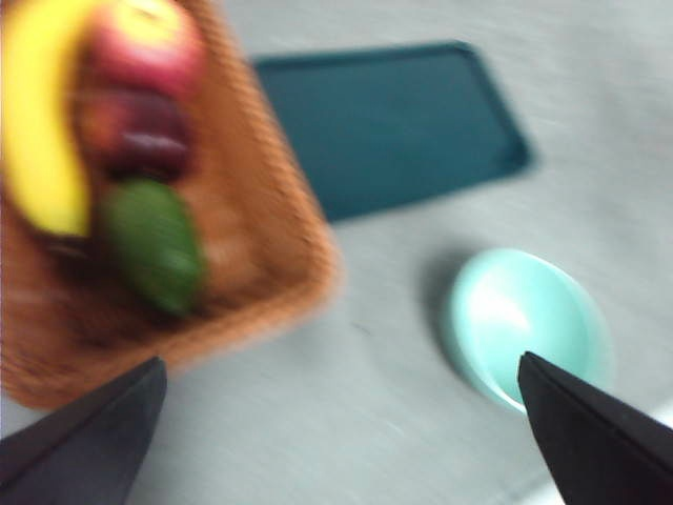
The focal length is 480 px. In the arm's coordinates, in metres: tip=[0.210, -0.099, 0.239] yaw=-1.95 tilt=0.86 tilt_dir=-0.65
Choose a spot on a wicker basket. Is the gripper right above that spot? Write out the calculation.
Wicker basket: at (268, 225)
Going straight down, the gripper lands at: (248, 442)
Gap right in the image: about -0.001 m
Gap up in the image: about 0.141 m
Image right, in the arm's axes = (cos(yaw), sin(yaw)) = (cos(-1.95), sin(-1.95)) = (-0.370, -0.929)
Image up, in the arm's axes = (-sin(yaw), cos(yaw)) = (0.929, -0.370)
Move = gap right * image right + gap up * image up = -0.001 * (-0.370, -0.929) + 0.141 * (0.929, -0.370) = (0.131, -0.051) m
New position = tip + move = (0.210, -0.099) + (0.131, -0.051) = (0.341, -0.150) m
Distance to move = sqrt(0.131^2 + (-0.051)^2) = 0.141 m
Lined up (within 0.02 m)? 0.141 >= 0.02, so no
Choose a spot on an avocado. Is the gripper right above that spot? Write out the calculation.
Avocado: at (153, 243)
Going straight down, the gripper lands at: (248, 442)
Gap right in the image: about -0.070 m
Gap up in the image: about 0.101 m
Image right, in the arm's axes = (cos(yaw), sin(yaw)) = (cos(-1.95), sin(-1.95)) = (-0.370, -0.929)
Image up, in the arm's axes = (-sin(yaw), cos(yaw)) = (0.929, -0.370)
Move = gap right * image right + gap up * image up = -0.070 * (-0.370, -0.929) + 0.101 * (0.929, -0.370) = (0.120, 0.028) m
New position = tip + move = (0.210, -0.099) + (0.120, 0.028) = (0.330, -0.071) m
Distance to move = sqrt(0.120^2 + 0.028^2) = 0.123 m
Lined up (within 0.02 m)? 0.123 >= 0.02, so no
